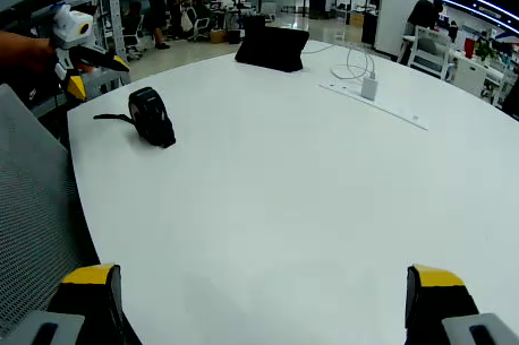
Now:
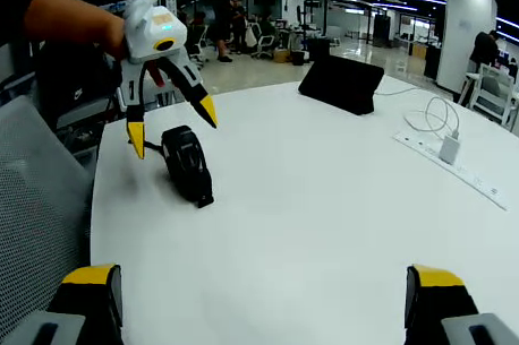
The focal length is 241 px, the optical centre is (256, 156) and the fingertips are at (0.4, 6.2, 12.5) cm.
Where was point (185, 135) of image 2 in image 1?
[148, 92]
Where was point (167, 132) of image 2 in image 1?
[133, 94]
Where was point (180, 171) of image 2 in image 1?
[147, 121]
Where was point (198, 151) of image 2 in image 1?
[161, 102]
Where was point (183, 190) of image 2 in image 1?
[150, 138]
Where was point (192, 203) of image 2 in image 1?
[159, 147]
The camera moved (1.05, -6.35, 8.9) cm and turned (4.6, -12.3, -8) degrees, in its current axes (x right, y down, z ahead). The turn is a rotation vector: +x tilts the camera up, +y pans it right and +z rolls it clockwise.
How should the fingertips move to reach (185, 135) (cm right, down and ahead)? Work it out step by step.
Same point in image 1: (148, 92)
Lens distortion: too large to triangulate
Depth by eye ≈ 30.5 cm
Right of the camera ≈ -9.3 cm
Down from the camera ≈ -2.9 cm
From the fingertips = (right, down, depth) − fingertips = (-9.3, -2.9, 30.5) − (0.4, 6.2, 12.5) = (-9.7, -9.1, 18.0) cm
Between the fingers? no
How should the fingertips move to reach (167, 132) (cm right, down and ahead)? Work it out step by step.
Same point in image 1: (133, 94)
Lens distortion: too large to triangulate
Depth by eye ≈ 31.0 cm
Right of the camera ≈ -12.1 cm
Down from the camera ≈ -3.3 cm
From the fingertips = (right, down, depth) − fingertips = (-12.1, -3.3, 31.0) − (0.4, 6.2, 12.5) = (-12.5, -9.5, 18.5) cm
Between the fingers? no
